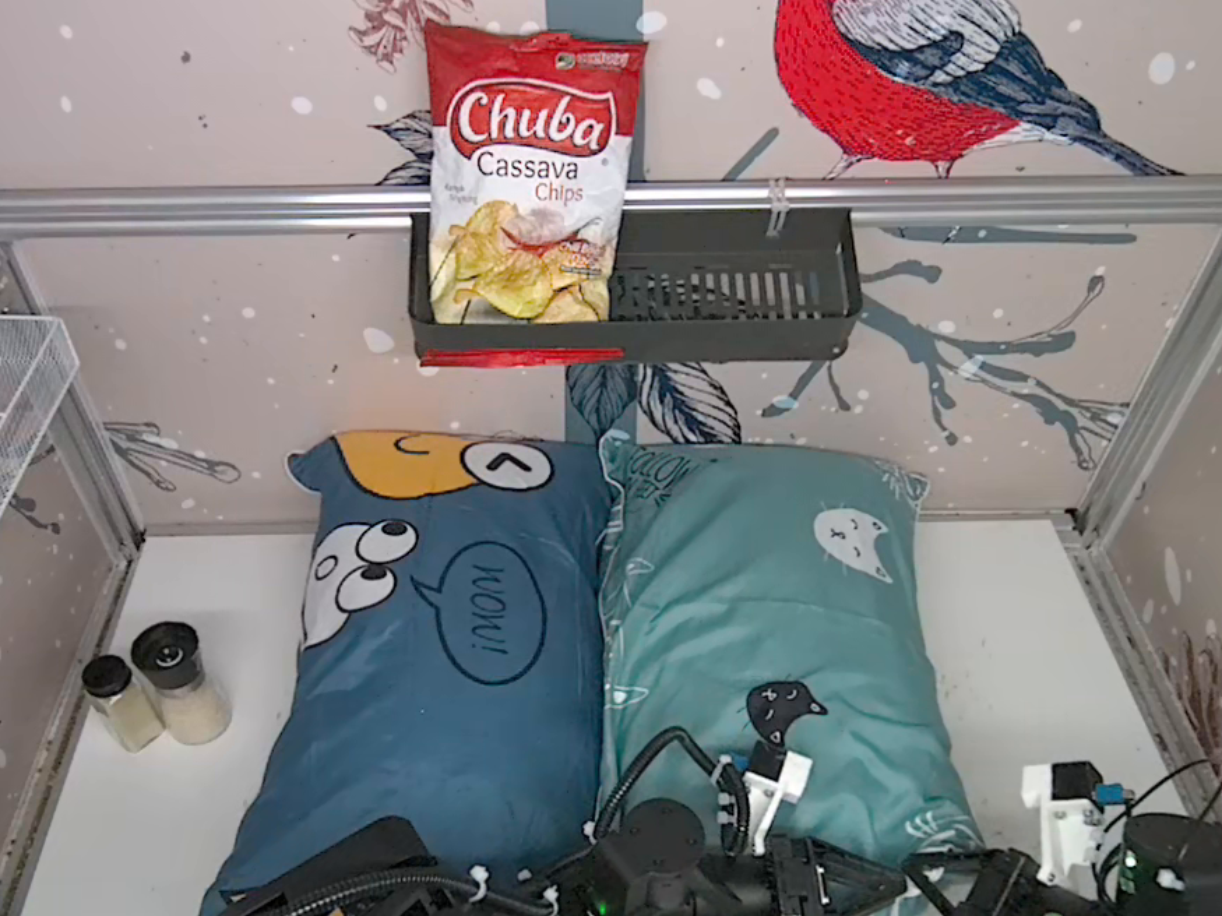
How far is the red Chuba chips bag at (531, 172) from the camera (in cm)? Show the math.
Real size ≈ 16.7 cm
Opposite edges: (433, 172), (629, 172)
Size in pixels = 629 - 433 = 196 px
Focal length ≈ 1020 px
Depth = focal length · real size / size in pixels = 1020 · 16.7 / 196 = 86.9 cm
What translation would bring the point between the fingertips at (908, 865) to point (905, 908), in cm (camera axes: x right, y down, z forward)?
-0.1, 3.4, 0.4
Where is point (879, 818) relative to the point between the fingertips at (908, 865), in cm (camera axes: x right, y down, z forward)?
0.6, -1.6, 9.0
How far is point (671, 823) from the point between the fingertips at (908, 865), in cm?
20.9
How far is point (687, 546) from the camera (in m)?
0.995
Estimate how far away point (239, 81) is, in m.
0.897
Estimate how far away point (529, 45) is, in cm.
84.2
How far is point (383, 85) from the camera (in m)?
0.893
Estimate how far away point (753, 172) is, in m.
0.966
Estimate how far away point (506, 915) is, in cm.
58.3
